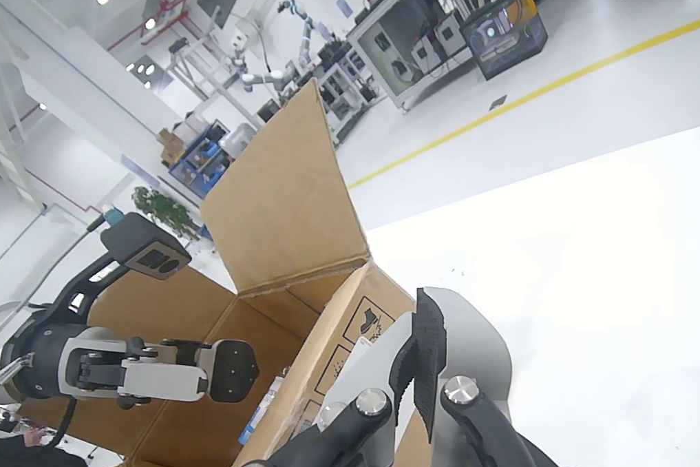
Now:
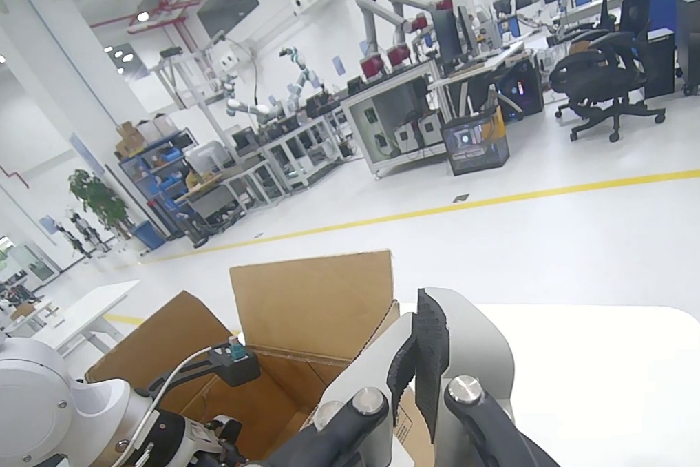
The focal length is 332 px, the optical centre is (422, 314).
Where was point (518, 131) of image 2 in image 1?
[554, 6]
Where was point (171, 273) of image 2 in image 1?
hidden
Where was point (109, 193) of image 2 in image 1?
[170, 202]
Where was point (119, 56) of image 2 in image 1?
[142, 70]
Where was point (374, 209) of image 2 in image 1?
[407, 145]
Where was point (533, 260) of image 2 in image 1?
[593, 147]
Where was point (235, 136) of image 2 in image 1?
[260, 112]
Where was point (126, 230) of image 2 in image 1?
[195, 233]
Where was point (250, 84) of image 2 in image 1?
[261, 54]
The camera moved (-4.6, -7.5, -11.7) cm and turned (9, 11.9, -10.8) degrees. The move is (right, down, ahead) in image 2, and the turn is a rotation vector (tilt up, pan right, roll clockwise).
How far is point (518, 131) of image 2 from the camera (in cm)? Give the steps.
In image 1: (554, 6)
Lens distortion: too large to triangulate
Depth ≈ 326.9 cm
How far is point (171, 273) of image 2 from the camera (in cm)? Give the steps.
In image 1: hidden, so can't triangulate
Depth ≈ 411.3 cm
